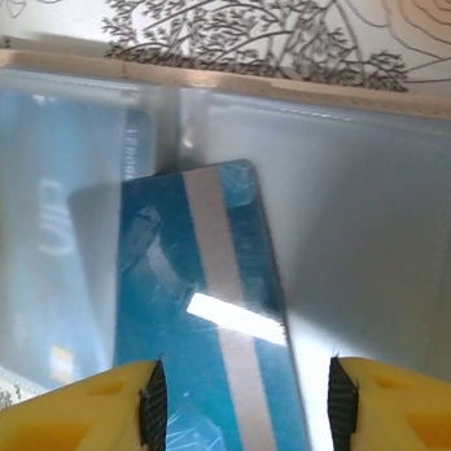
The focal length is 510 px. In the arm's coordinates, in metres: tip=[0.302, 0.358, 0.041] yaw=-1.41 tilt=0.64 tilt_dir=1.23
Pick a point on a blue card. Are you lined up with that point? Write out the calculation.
Blue card: at (200, 296)
Spot straight below the gripper: (302, 337)
Gap right in the picture ≈ -0.023 m
Gap up in the picture ≈ 0.008 m
Picture right, in the arm's axes = (cos(yaw), sin(yaw)) = (cos(-1.41), sin(-1.41)) = (0.160, -0.987)
Picture up, in the arm's axes = (-sin(yaw), cos(yaw)) = (0.987, 0.160)
Move = gap right × picture right + gap up × picture up = -0.023 × (0.160, -0.987) + 0.008 × (0.987, 0.160) = (0.004, 0.024) m
Goal = tip + move = (0.302, 0.358) + (0.004, 0.024) = (0.306, 0.382) m
Length of the move = √(0.004² + 0.024²) = 0.024 m
Lined up (within 0.02 m)? 0.024 ≥ 0.02, so no
